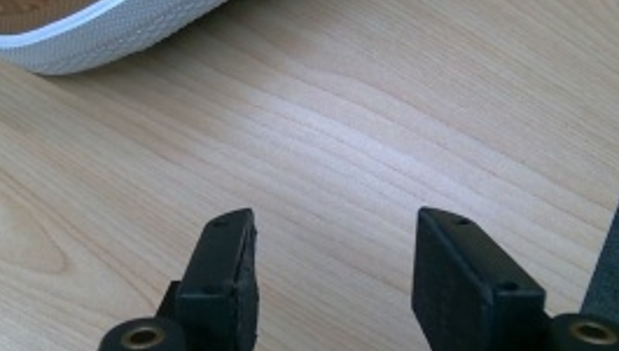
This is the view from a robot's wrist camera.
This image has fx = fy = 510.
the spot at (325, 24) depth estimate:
232mm
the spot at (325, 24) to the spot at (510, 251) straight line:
125mm
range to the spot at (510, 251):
206mm
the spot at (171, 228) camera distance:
192mm
